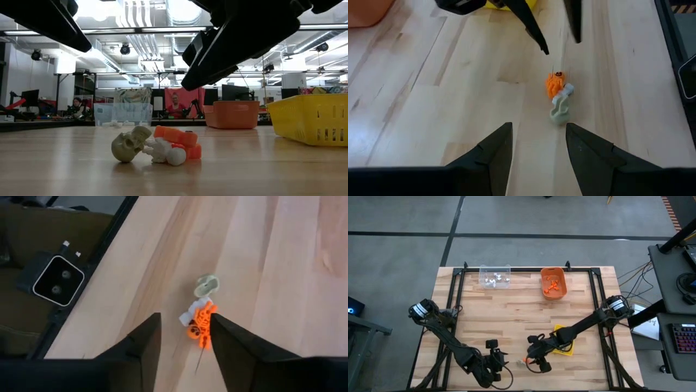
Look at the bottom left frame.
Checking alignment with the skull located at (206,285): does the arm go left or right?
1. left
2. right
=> 2
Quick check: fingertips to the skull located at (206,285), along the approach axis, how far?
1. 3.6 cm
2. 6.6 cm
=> 2
